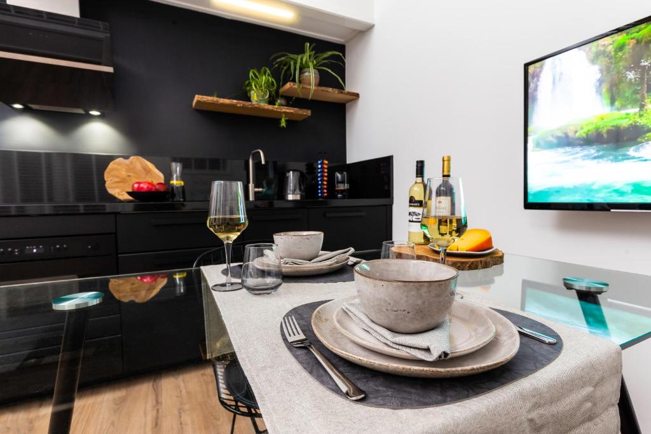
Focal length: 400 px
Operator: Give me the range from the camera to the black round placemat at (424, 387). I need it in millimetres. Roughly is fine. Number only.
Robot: 458
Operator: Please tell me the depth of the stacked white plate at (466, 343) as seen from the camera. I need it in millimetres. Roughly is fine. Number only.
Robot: 516
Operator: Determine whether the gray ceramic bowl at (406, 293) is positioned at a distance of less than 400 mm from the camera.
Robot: no
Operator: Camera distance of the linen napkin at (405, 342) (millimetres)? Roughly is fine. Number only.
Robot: 484
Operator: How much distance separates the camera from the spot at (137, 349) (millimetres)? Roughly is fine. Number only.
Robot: 748
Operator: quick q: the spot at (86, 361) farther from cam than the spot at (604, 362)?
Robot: yes
